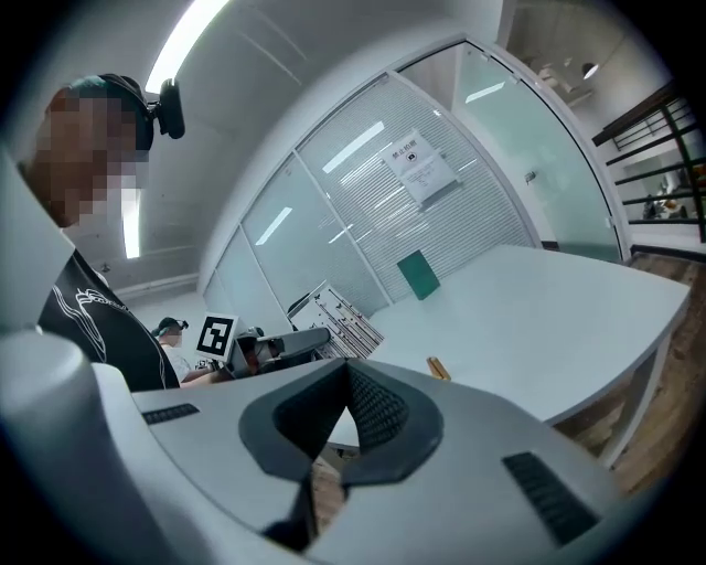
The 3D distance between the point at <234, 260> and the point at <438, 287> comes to 2.4 m.
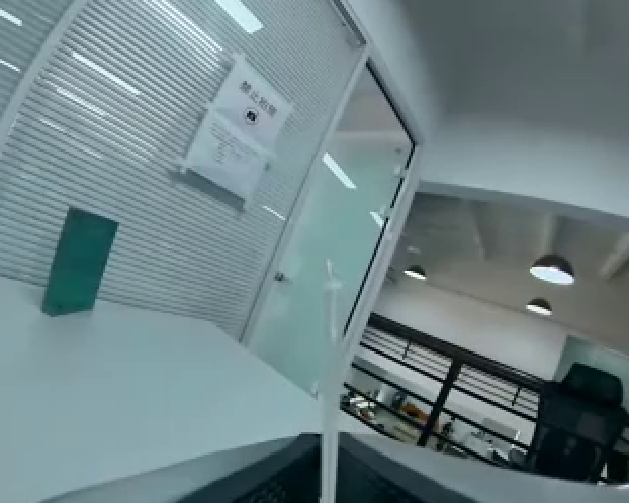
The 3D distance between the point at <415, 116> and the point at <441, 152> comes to 0.4 m.
